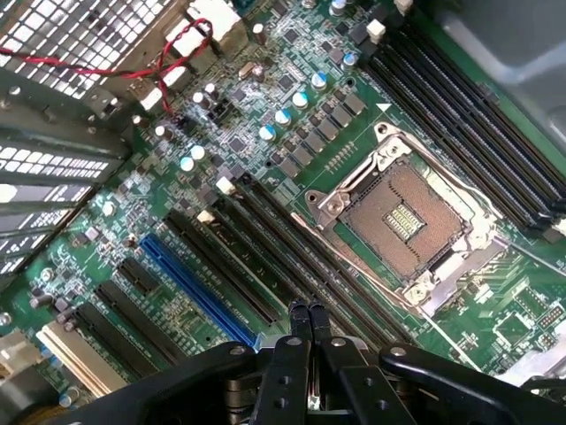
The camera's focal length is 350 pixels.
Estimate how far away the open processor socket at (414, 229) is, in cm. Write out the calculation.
True size ≈ 8.5 cm
Edge pixels: (353, 169), (461, 276)
Size in the image = √((461 - 353)² + (276 - 169)²) = 152 px
Distance = focal length · true size / size in the image = 350 · 8.5 / 152 = 19.6 cm
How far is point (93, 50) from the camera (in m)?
0.152
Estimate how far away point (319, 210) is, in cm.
20.3
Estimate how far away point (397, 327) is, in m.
0.201
